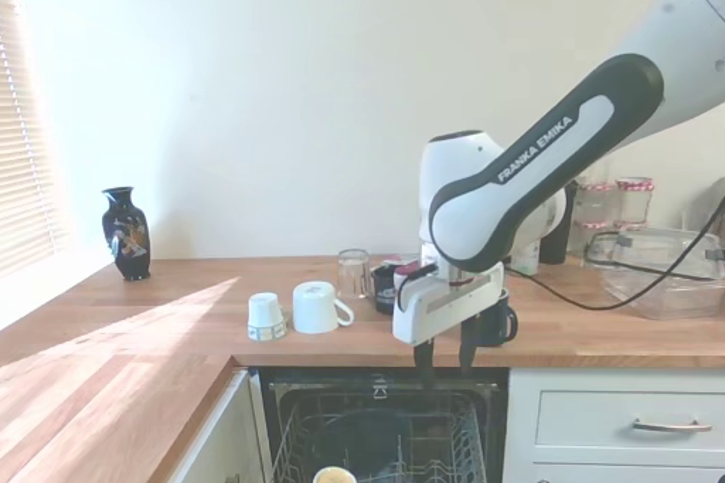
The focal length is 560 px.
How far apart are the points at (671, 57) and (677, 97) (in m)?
0.03
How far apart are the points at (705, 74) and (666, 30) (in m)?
0.05
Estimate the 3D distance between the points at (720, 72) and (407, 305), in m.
0.39
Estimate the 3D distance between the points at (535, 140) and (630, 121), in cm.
7.8
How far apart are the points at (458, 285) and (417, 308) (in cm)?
7.2
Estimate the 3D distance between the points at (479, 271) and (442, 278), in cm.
12.3
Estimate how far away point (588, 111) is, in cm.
48.7
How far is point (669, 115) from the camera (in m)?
0.48
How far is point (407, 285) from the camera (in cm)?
71.3
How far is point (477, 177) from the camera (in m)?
0.57
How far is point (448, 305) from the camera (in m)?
0.76
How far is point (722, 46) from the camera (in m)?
0.44
